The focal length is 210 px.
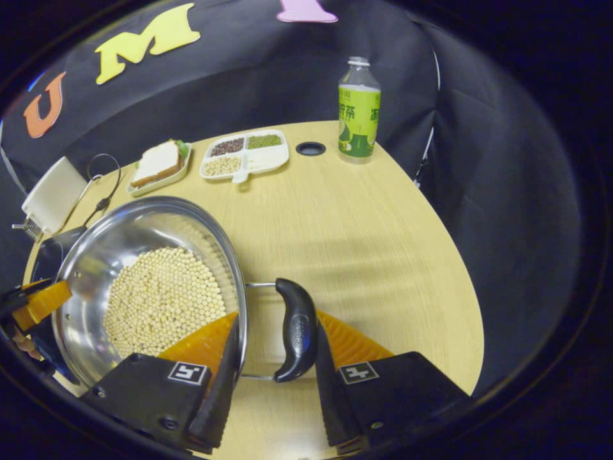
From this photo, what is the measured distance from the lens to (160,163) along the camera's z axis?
314mm

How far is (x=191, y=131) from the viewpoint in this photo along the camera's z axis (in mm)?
500

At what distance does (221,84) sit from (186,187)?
39.6cm

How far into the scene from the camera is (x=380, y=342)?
0.166 m

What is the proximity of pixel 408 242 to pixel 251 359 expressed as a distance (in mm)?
231

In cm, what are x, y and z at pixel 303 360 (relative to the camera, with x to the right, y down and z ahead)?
(0.2, 8.2, 9.4)

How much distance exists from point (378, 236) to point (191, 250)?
22.2 cm

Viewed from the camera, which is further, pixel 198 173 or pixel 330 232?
pixel 198 173

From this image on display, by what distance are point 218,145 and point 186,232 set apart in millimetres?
282

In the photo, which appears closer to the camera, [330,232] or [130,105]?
[330,232]

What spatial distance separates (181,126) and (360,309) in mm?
688

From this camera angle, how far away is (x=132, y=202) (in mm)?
177

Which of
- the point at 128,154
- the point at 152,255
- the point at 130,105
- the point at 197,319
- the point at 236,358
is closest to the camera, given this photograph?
the point at 236,358

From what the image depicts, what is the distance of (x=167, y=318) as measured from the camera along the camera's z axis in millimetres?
161

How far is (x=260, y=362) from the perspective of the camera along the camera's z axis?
0.505 feet

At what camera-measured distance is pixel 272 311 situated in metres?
0.188

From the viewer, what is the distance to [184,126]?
476mm

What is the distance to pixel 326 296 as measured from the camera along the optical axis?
0.199 m

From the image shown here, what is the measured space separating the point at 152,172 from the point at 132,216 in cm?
18.2

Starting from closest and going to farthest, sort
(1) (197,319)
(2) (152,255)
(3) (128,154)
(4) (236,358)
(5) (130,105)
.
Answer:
(4) (236,358) → (1) (197,319) → (2) (152,255) → (5) (130,105) → (3) (128,154)

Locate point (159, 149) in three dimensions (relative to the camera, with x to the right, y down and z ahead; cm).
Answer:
(-32.2, -21.5, 34.7)

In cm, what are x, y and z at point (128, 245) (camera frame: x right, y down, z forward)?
(-23.0, 2.1, 19.4)

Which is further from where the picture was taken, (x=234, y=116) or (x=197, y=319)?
(x=234, y=116)
